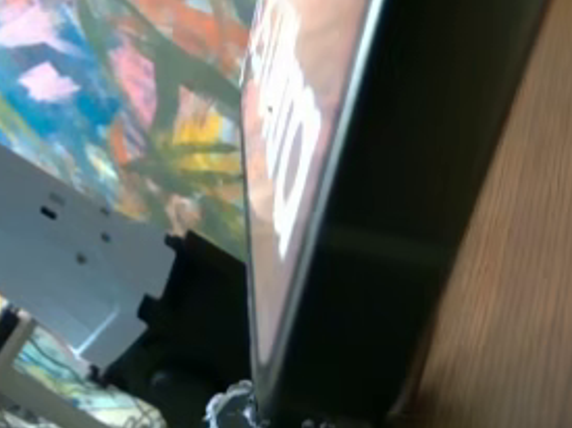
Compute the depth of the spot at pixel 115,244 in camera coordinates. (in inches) The spot at pixel 115,244 appears at a camera distance of 12.9 in.
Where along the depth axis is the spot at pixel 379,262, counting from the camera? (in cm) From the lens, the spot at pixel 379,262 is about 7.6 cm away.
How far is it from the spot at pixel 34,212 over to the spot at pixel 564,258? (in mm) distance from the spot at pixel 34,212 to the spot at pixel 564,258 is roughly 284 mm
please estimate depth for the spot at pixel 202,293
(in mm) The camera sees the spot at pixel 202,293 at a depth of 345 mm.
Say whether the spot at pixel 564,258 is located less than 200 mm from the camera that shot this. no
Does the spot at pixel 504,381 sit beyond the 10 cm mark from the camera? yes
